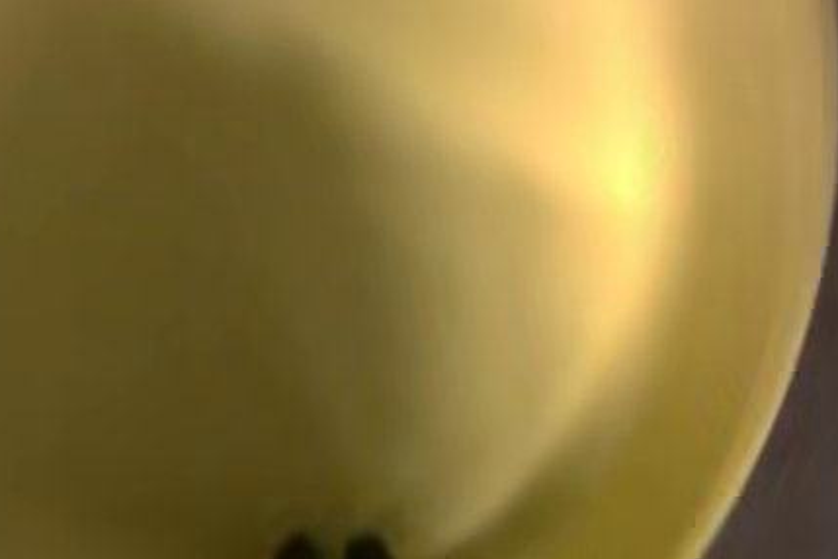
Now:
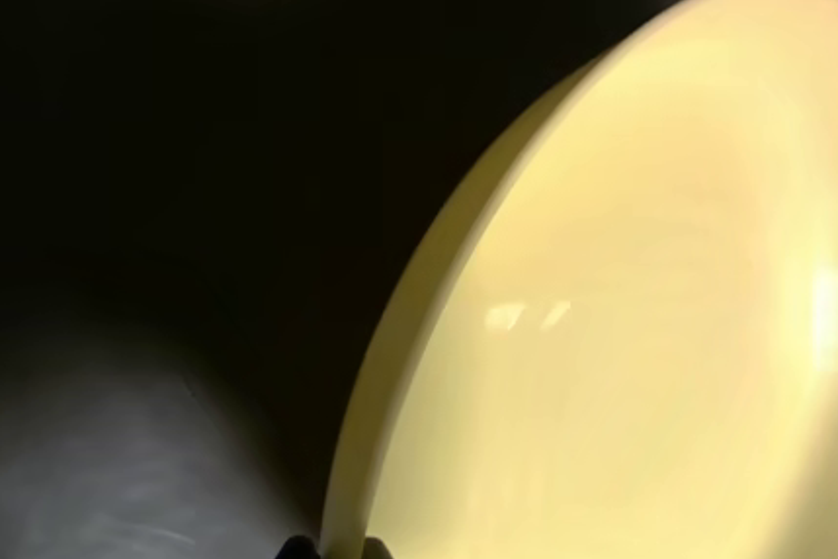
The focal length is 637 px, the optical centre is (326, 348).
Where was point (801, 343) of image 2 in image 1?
out of view
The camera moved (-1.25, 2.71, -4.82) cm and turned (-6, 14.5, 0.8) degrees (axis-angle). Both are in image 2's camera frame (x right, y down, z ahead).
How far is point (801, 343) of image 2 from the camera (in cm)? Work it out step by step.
Same point in image 1: out of view, so can't triangulate
Depth by eye ≈ 17.8 cm
